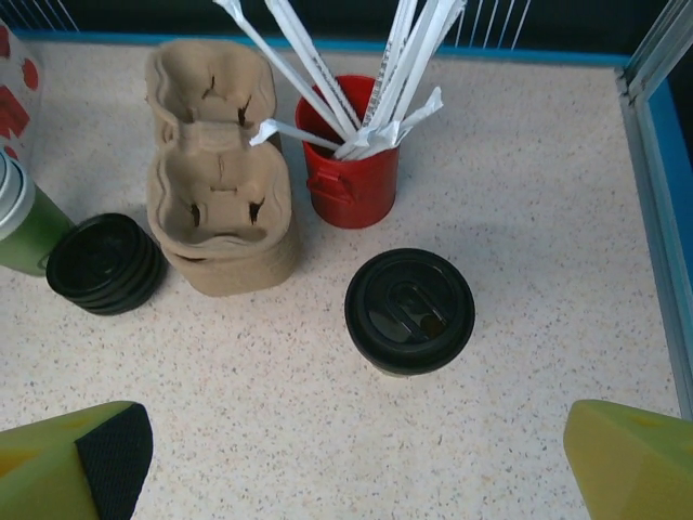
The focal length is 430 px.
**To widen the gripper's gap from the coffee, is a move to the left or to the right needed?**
Left

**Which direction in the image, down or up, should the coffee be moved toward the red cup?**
Up

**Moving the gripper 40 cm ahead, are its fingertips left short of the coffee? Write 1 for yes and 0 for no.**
0

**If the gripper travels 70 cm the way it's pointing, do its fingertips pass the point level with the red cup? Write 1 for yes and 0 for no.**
1

